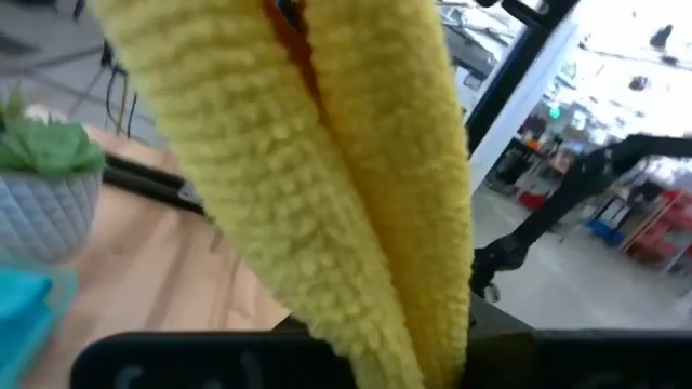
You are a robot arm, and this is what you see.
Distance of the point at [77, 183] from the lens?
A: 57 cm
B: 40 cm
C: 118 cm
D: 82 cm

B

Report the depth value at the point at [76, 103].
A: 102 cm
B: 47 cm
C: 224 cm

C

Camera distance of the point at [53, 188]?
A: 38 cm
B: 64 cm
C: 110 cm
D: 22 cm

A

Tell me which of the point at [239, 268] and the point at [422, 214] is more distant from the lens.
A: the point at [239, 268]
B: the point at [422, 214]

A

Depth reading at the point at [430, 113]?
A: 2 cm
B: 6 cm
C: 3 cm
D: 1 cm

B

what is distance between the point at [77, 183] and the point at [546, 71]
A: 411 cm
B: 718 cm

A

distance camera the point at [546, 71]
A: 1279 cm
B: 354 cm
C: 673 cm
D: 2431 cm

B

